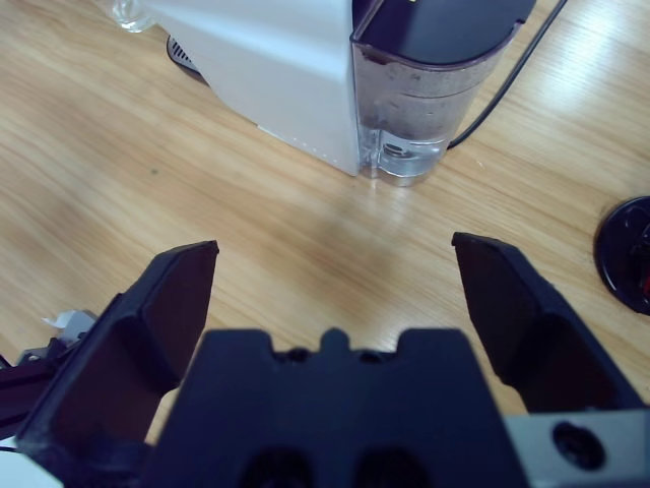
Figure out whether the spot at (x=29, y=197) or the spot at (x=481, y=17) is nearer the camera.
spot at (x=481, y=17)
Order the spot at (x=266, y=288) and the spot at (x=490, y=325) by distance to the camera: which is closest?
spot at (x=490, y=325)
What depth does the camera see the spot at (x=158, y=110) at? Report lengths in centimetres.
35.4
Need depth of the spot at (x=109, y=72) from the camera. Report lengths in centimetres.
37.1
